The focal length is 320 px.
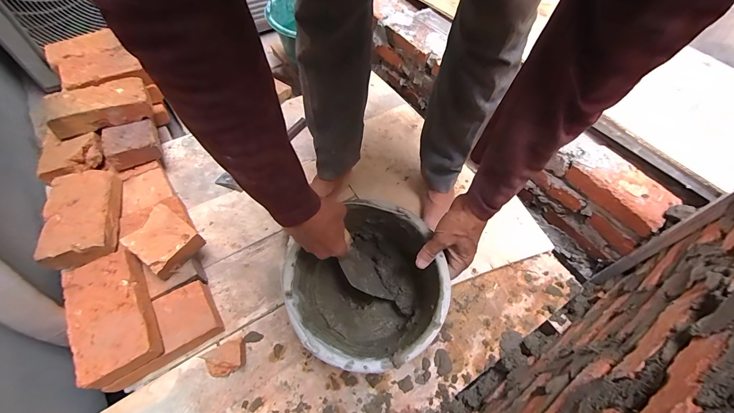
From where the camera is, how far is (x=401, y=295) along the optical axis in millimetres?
565

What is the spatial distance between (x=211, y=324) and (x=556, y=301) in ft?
2.217

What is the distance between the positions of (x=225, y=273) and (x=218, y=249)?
57 mm

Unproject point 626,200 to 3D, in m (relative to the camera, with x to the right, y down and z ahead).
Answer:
(0.517, -0.012, 0.637)

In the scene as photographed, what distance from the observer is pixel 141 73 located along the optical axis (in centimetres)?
76.1

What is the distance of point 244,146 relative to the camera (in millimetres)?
304

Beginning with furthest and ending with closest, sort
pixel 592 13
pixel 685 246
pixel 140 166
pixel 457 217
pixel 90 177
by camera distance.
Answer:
pixel 140 166
pixel 90 177
pixel 685 246
pixel 457 217
pixel 592 13

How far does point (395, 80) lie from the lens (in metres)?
1.061

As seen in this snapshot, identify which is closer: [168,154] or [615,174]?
[615,174]

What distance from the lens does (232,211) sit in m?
0.720

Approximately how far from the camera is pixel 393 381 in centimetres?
56.9

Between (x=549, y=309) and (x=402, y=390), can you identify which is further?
(x=549, y=309)

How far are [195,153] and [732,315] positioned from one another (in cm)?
95.0

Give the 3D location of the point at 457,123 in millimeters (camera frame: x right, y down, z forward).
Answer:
(164, -150, 580)

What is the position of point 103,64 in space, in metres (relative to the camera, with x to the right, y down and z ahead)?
(-0.621, -0.333, 0.752)

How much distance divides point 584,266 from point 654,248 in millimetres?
191

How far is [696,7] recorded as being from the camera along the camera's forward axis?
0.700 ft

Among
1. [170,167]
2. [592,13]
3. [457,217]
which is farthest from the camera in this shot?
[170,167]

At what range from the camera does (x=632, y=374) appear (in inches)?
11.28

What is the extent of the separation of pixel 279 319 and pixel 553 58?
22.87 inches

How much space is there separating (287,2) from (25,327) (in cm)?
97.1

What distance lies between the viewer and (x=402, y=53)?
959mm
